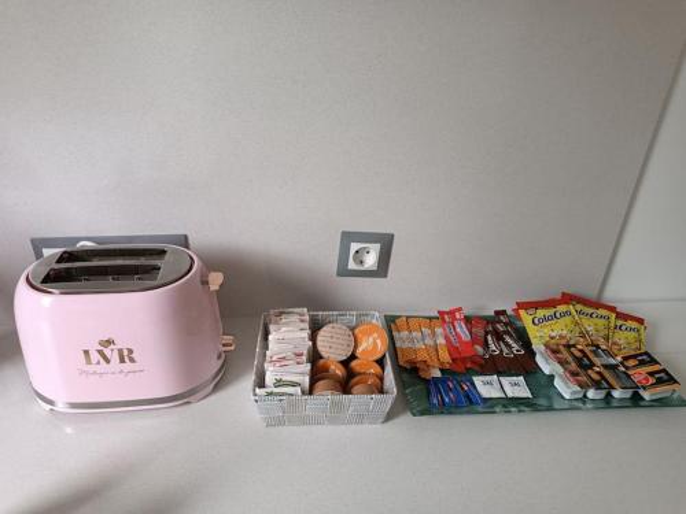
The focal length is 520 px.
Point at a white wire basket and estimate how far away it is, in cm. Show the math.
Pixel: (324, 403)
Edges: (253, 396), (394, 376)
Apparent size = √((394 - 253)² + (396 - 376)²) = 142 px
Real size ≈ 18.1 cm
Depth = focal length × real size / apparent size = 520 × 18.1 / 142 = 66.3 cm
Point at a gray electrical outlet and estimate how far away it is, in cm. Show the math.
Pixel: (73, 241)
Edges: (32, 244), (187, 237)
Apparent size = √((187 - 32)² + (244 - 237)²) = 155 px
Real size ≈ 22.7 cm
Depth = focal length × real size / apparent size = 520 × 22.7 / 155 = 76.2 cm
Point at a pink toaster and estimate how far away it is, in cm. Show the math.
Pixel: (121, 326)
Edges: (17, 326), (228, 337)
Apparent size = √((228 - 17)² + (337 - 326)²) = 211 px
Real size ≈ 26.1 cm
Depth = focal length × real size / apparent size = 520 × 26.1 / 211 = 64.3 cm
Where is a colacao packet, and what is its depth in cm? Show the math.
Pixel: (550, 322)
Edges: (517, 310), (586, 337)
Apparent size = √((586 - 517)² + (337 - 310)²) = 74 px
Real size ≈ 11.7 cm
Depth = focal length × real size / apparent size = 520 × 11.7 / 74 = 82.2 cm
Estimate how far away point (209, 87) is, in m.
0.693
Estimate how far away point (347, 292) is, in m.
0.859
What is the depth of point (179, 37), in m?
0.666
